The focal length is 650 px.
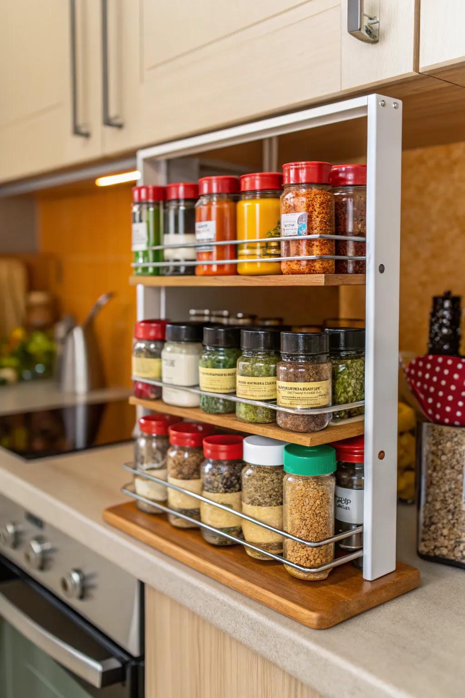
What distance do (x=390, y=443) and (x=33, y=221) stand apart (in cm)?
201

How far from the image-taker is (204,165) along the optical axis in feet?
3.97

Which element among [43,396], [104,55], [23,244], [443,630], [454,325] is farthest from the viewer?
[23,244]

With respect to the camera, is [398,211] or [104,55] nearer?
[398,211]

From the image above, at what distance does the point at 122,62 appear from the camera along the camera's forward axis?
3.81 feet

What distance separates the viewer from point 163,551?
898 millimetres

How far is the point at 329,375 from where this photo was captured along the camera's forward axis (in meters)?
0.77

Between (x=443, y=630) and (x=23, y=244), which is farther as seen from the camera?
(x=23, y=244)

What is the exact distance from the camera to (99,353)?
6.88ft

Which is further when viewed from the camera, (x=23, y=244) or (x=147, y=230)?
(x=23, y=244)

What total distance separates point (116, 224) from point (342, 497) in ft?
4.81

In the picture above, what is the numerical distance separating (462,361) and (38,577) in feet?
2.73

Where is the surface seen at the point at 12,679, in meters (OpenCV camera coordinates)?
(-0.44, 0.66, 1.29)

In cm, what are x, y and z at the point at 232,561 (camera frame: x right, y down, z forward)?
(0, 27, 83)

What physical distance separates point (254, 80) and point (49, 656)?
3.32ft

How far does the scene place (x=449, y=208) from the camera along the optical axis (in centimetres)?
121

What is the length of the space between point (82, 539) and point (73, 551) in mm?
68

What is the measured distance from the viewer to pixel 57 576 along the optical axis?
3.70 feet

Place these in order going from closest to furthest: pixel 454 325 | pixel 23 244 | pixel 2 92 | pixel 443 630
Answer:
pixel 443 630
pixel 454 325
pixel 2 92
pixel 23 244

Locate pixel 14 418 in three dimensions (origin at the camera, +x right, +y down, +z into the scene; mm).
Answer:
(-569, 181, 1690)

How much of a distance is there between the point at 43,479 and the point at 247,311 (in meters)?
0.50

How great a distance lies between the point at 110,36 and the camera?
119cm

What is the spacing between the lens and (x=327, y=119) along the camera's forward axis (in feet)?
2.64
